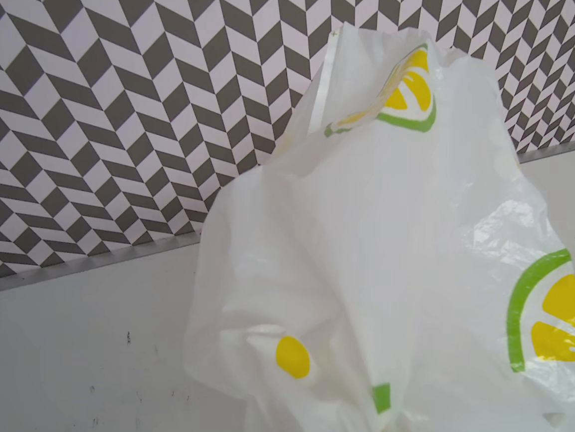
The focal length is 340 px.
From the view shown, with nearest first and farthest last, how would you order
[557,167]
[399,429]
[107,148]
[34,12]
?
[399,429] < [34,12] < [107,148] < [557,167]

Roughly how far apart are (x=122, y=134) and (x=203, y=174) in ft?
0.289

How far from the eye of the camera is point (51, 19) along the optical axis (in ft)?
1.054

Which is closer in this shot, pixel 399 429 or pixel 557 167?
pixel 399 429

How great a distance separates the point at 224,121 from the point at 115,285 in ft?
0.718

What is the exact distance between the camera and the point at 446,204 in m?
0.130

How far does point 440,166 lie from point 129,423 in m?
0.343

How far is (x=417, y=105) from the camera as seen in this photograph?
5.17 inches

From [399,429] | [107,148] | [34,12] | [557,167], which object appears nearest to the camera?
[399,429]

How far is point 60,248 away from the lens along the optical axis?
1.517 feet

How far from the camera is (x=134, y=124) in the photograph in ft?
1.268

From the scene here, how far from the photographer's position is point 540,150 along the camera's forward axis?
0.527m

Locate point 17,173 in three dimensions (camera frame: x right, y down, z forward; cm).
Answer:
(-26.1, -3.6, 39.6)

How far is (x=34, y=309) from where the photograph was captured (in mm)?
423

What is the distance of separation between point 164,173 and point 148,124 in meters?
0.058

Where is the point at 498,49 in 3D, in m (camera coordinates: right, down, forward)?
(0.270, -0.198, 0.404)

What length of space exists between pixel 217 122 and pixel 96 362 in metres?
0.264

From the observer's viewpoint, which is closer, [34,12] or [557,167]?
[34,12]

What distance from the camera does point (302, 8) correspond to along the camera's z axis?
34.3 cm

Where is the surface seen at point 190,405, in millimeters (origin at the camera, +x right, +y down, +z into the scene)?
(-89, 169, 324)

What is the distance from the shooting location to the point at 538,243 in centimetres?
13.1

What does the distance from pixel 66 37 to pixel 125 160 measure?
0.113 m

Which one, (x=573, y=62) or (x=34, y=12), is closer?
(x=34, y=12)
